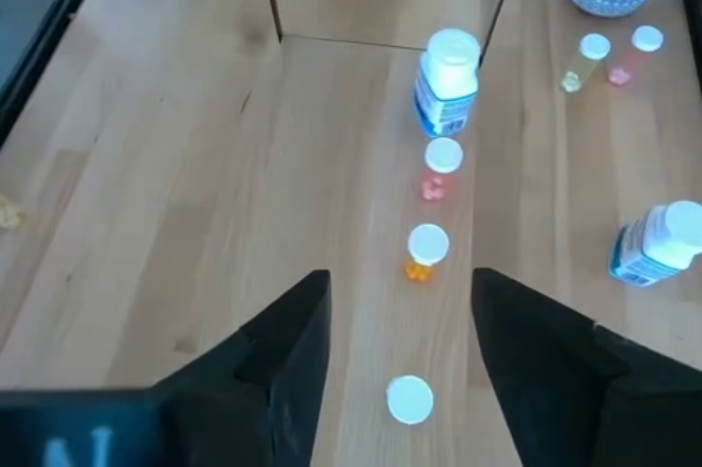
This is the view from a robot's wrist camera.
Q: Do you disagree or agree: the gripper isn't to the left of the white-capped bottle at pixel (673, 233) in the wrist camera image.
Options: agree | disagree
A: disagree
Q: Scanning the camera image from right to left, does the white-capped bottle at pixel (673, 233) show up earlier than the gripper?
Options: yes | no
A: yes
Q: If a scanner read this picture from top to bottom, which of the white blue-labelled bottle at pixel (451, 57) or the white-capped bottle at pixel (673, 233) would get scanned last?
Options: the white-capped bottle | the white blue-labelled bottle
A: the white-capped bottle
Q: After mirroring the image left-to-right, which would appear higher, the white blue-labelled bottle at pixel (451, 57) or the white cap at pixel (411, 397)?
Options: the white blue-labelled bottle | the white cap
A: the white blue-labelled bottle
